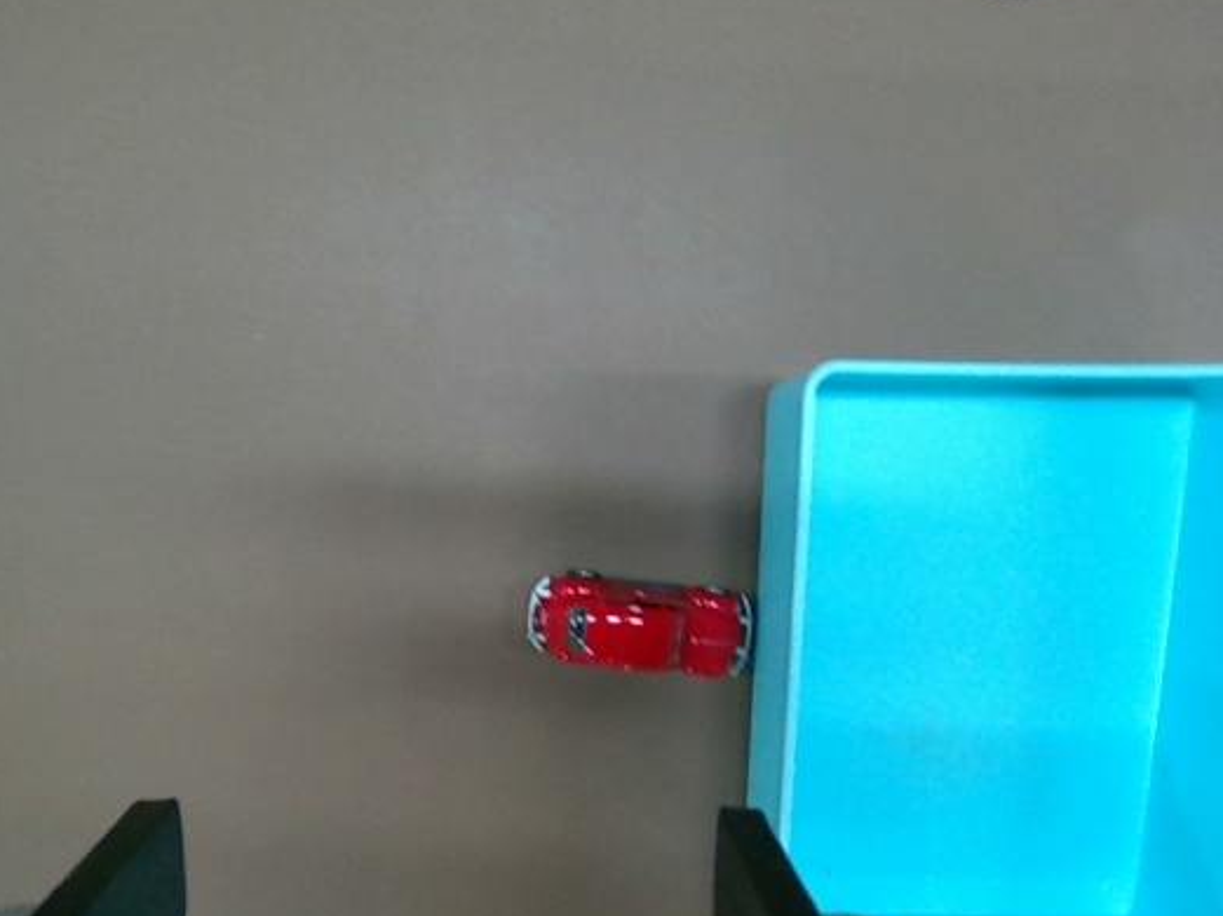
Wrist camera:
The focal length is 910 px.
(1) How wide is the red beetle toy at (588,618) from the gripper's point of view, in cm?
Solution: Roughly 4.6 cm.
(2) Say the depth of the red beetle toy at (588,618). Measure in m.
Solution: Estimated at 0.456 m.
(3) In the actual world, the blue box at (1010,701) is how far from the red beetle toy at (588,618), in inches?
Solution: approx 9.5 in
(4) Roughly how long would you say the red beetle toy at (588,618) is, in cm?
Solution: Looks like 11.6 cm.
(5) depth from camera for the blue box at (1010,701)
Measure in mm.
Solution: Looks like 491 mm.
